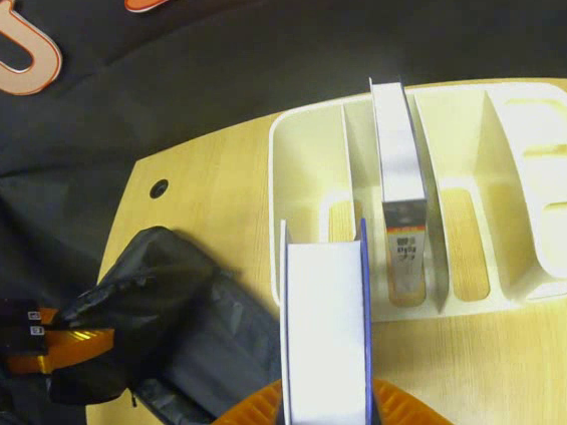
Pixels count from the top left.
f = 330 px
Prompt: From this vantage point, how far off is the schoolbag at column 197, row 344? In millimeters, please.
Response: 432 millimeters

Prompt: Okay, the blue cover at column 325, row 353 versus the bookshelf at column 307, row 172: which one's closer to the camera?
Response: the blue cover

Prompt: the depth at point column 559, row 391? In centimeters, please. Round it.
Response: 22 centimeters

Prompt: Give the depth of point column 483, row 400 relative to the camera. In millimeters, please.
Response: 258 millimeters

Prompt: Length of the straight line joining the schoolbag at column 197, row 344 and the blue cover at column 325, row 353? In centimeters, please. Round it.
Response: 38 centimeters

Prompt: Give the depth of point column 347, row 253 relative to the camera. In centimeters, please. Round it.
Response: 13 centimeters

